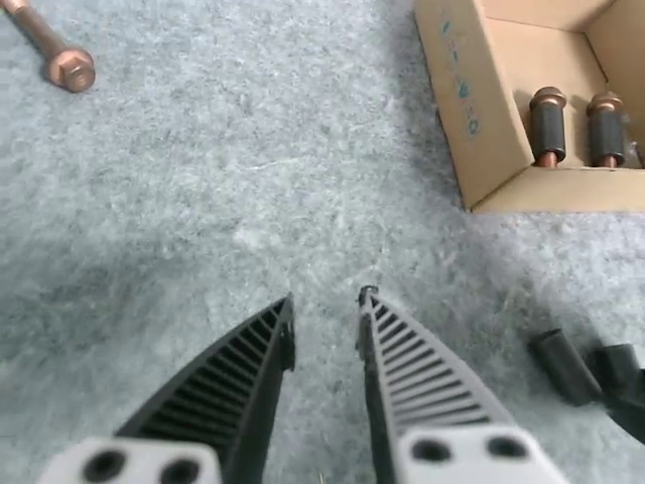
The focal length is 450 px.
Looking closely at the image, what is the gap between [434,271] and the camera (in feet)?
0.75

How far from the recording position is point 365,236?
22.6 centimetres

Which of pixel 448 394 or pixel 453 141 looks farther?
pixel 453 141

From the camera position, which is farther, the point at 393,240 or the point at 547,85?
the point at 547,85

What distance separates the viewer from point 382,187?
0.24m

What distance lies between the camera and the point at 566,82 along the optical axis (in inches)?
12.42

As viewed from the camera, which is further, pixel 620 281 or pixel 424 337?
pixel 620 281

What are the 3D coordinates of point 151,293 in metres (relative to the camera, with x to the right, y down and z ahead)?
(-0.071, 0.022, 0.188)

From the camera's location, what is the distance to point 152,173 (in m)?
0.21

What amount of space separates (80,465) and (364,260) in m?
0.16

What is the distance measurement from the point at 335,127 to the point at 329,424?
0.488 feet

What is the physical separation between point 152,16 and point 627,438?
1.063 ft

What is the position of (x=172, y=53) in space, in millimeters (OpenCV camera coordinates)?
(-78, -96, 236)

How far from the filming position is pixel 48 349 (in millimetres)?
171

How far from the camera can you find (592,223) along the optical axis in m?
0.27

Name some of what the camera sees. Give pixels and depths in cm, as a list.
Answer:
- box [474,111]: 24.0 cm
- bolt [53,50]: 20.5 cm

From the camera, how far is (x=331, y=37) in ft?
0.89

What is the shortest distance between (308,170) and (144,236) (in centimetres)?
8.5
